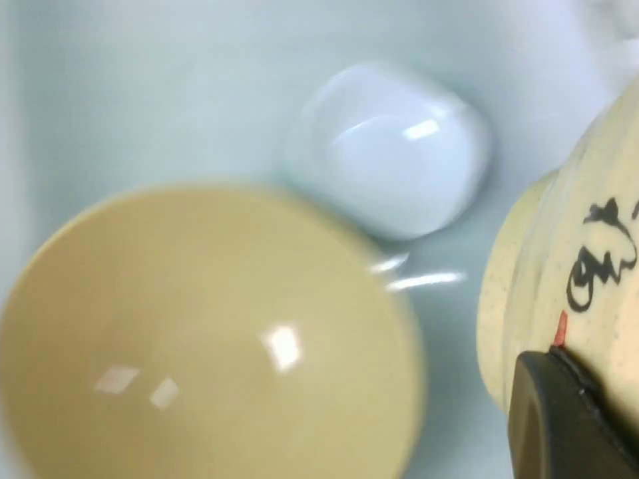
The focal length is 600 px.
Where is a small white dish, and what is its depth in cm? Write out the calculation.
Pixel: (387, 147)
Edges: (309, 99), (473, 200)
Span in the image = sqrt((473 - 309)^2 + (200 - 99)^2) = 193 px
Real span ≈ 14.5 cm
Distance = focal length * real span / span in the image = 600 * 14.5 / 193 = 45.1 cm
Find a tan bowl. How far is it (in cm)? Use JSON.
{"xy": [626, 253], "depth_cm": 9.9}
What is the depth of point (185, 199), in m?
0.339
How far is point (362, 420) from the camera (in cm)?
34.8
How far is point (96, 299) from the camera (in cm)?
34.2
